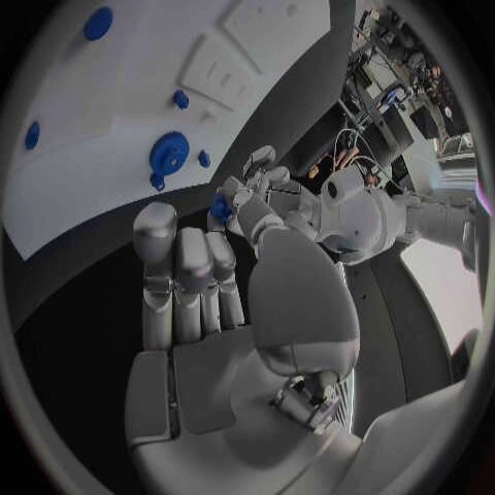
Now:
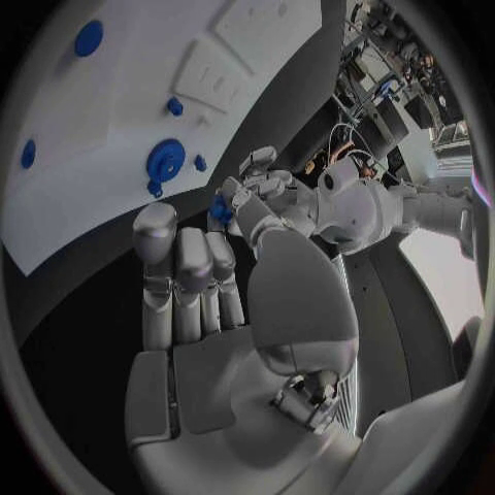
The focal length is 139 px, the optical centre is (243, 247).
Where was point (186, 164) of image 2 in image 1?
[189, 159]
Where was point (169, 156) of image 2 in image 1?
[173, 149]
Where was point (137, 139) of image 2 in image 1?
[141, 130]
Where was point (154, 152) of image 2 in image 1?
[157, 144]
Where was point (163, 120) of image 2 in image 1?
[168, 112]
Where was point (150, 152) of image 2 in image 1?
[153, 144]
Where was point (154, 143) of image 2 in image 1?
[158, 135]
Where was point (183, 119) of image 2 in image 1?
[188, 112]
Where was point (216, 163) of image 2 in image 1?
[220, 160]
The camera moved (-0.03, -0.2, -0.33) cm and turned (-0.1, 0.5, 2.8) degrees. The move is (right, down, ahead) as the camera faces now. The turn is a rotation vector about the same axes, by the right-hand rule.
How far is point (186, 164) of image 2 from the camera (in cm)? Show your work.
Match in image 1: (189, 159)
Lens distortion: too large to triangulate
Depth ≈ 21.9 cm
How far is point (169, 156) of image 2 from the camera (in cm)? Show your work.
Match in image 1: (173, 149)
Lens distortion: too large to triangulate
Depth ≈ 15.4 cm
